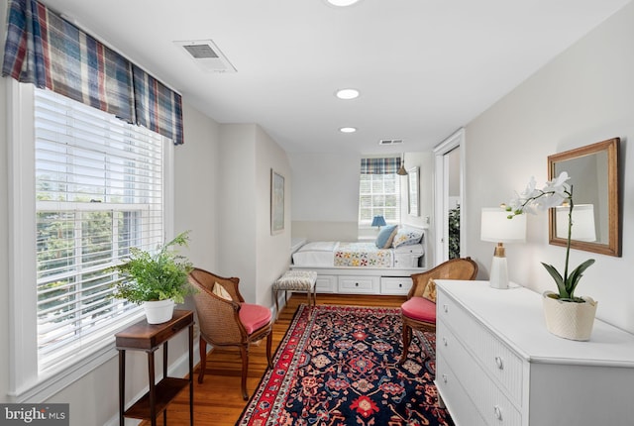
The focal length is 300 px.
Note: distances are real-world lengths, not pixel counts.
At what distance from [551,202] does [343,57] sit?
1.30 meters

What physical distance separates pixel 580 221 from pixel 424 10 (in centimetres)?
129

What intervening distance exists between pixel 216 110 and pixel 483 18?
6.92ft

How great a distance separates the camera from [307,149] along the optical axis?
432 cm

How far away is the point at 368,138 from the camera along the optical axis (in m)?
3.66

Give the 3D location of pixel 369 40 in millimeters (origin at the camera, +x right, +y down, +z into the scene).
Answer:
(274, -894, 1530)

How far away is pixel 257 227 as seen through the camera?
3.08m

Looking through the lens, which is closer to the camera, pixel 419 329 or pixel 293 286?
pixel 419 329

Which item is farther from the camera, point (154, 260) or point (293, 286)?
point (293, 286)

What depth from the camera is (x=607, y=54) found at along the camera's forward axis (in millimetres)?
1375

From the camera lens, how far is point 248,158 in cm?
304

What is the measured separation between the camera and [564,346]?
44.3 inches

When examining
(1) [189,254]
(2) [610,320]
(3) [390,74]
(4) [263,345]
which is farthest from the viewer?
(4) [263,345]

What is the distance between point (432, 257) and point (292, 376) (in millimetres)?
2789

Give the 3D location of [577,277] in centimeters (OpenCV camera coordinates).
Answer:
(109, 27, 125)

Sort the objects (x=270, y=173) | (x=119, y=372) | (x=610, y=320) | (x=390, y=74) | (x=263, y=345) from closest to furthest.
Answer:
1. (x=610, y=320)
2. (x=119, y=372)
3. (x=390, y=74)
4. (x=263, y=345)
5. (x=270, y=173)

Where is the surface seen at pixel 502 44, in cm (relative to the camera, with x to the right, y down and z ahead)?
(98, -90, 157)

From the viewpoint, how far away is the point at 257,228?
3082mm

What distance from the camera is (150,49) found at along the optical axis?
165cm

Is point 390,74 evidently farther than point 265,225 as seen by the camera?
No

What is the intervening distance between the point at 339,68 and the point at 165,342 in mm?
1960

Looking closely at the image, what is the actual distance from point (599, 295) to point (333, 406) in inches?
67.1

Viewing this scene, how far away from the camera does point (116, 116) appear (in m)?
1.71
